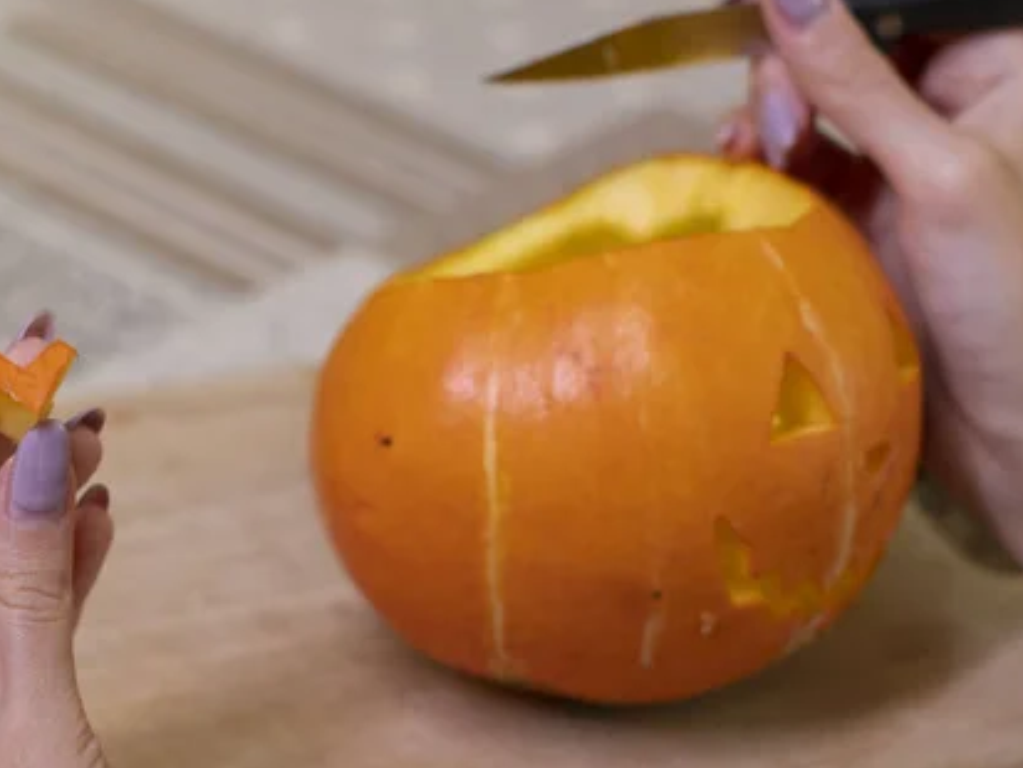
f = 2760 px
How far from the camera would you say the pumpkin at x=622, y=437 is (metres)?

0.688 metres

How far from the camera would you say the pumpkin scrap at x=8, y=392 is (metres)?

0.656 metres

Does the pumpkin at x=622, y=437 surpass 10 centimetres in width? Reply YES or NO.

YES

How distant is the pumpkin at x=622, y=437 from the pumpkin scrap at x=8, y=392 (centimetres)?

15.2 centimetres

